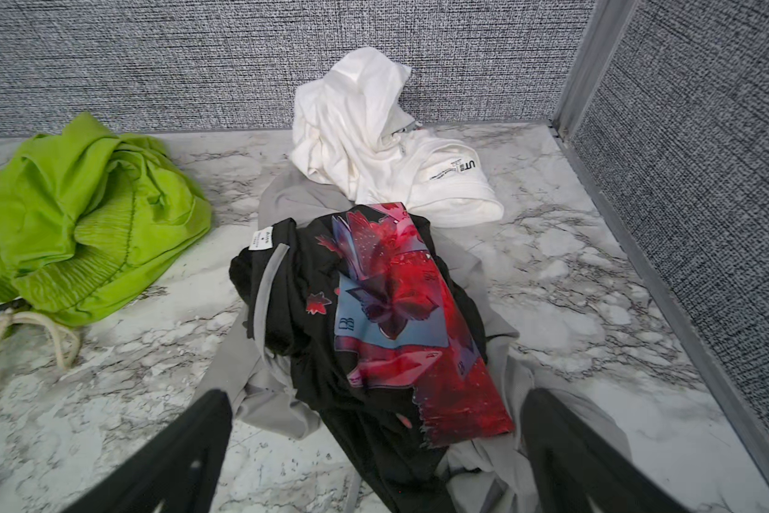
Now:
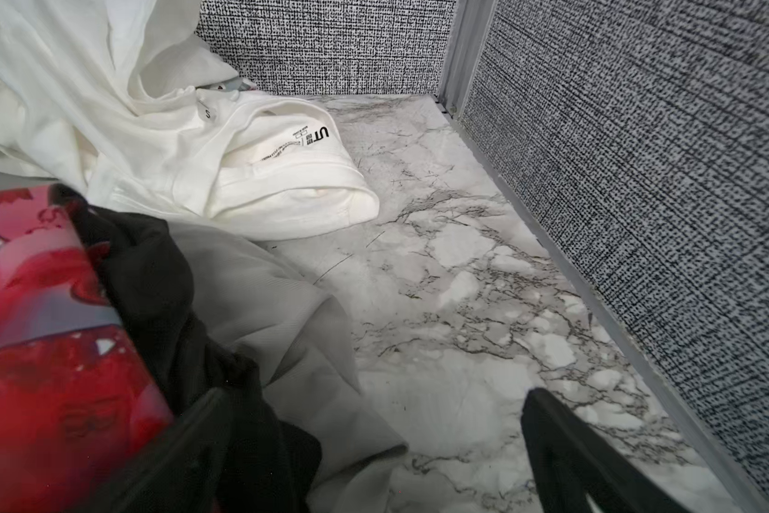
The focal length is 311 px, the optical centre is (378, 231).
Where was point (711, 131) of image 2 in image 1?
[765, 184]
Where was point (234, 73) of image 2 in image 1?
[411, 119]
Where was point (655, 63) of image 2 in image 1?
[732, 127]
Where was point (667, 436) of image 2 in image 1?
[686, 374]
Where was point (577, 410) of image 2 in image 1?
[623, 348]
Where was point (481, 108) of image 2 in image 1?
[591, 134]
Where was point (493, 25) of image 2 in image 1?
[609, 69]
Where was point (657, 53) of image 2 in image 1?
[734, 120]
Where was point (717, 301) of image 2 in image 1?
[757, 304]
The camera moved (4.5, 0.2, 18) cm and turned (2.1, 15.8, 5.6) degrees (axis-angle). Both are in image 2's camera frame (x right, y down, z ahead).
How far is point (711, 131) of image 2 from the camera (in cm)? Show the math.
In image 1: (765, 184)
Lens distortion: small
Without the rotation = (765, 184) rotated by (-2.1, -15.8, -5.6) degrees = (594, 180)
Disparity in x = 594 − 711 = -117 px
Pixels from centre = 594 − 378 = 216 px
Depth = (focal length × move right − pixels from centre × move ahead) ÷ disparity = (311 × 4.5 − 216 × 18) ÷ (-117) = (1399.5 − 3888) ÷ (-117) = -2488.5 ÷ (-117) = 21.3 cm
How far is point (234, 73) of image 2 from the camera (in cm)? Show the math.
In image 1: (411, 119)
Lens distortion: small, but non-square pixels can throw off triangulation
Estimated depth ≈ 30.1 cm
